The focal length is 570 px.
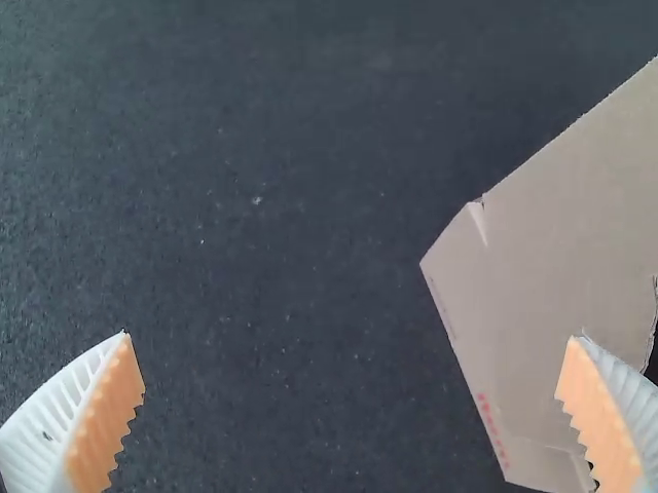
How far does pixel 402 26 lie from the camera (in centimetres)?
34.6

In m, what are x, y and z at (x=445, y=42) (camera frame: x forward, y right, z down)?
(0.346, 0.060, -0.141)

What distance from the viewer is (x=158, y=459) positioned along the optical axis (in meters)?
0.251

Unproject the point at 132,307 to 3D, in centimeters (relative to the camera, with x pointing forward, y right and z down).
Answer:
(27.2, -11.4, 2.6)

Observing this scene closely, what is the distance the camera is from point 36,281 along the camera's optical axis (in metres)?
0.267

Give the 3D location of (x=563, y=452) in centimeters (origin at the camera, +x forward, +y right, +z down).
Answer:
(18.9, 7.9, 7.4)

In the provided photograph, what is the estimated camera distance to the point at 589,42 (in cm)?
36.9

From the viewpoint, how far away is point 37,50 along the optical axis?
12.20 inches

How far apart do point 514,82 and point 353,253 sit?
0.162 meters

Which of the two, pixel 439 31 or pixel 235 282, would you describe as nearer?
pixel 235 282

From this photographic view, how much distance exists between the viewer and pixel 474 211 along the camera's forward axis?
0.222m

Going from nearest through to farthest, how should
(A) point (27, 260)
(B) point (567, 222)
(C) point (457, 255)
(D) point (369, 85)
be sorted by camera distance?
(B) point (567, 222), (C) point (457, 255), (A) point (27, 260), (D) point (369, 85)

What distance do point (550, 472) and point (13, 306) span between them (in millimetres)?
283

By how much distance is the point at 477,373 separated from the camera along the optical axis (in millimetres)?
263

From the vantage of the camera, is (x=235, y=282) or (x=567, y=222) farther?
(x=235, y=282)

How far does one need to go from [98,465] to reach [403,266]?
21.8cm

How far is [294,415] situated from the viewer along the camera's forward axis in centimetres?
26.7

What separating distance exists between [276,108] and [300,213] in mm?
67

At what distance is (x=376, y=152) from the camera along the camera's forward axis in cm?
31.4

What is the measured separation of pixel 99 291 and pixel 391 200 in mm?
165

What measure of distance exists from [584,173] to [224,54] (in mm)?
247

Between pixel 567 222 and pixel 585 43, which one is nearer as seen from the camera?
pixel 567 222

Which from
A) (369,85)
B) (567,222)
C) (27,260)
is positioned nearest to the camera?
(567,222)
